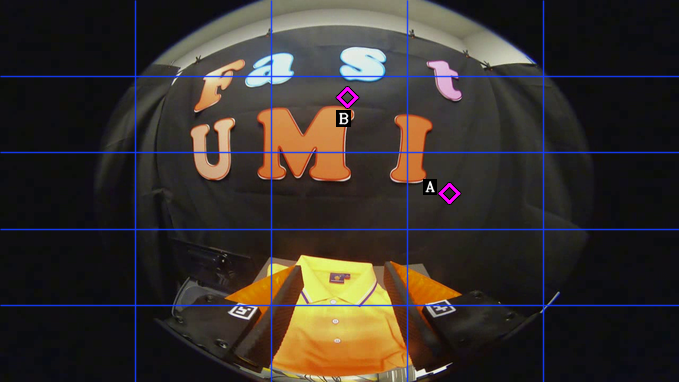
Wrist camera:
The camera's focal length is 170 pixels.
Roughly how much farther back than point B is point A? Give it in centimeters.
13 cm
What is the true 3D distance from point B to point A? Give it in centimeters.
66 cm
